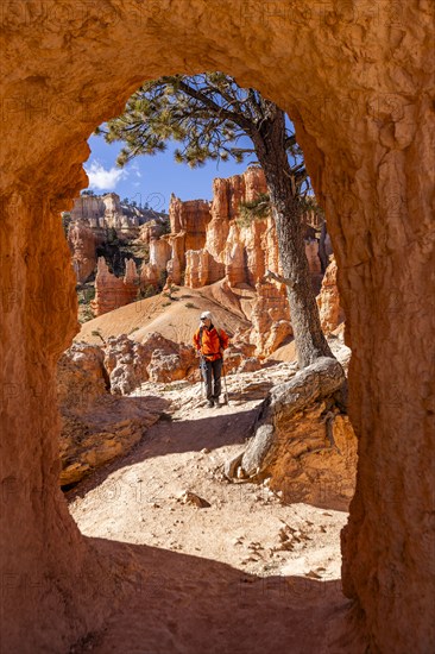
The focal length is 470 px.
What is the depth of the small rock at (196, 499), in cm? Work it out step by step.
Edges: (179, 496), (210, 504)
True size ≈ 38.1 cm
Size in pixels = √((210 − 179)² + (504 − 496)²) = 32 px
Distance = focal length × true size ÷ size in pixels = 470 × 38.1 ÷ 32 = 559.6 cm
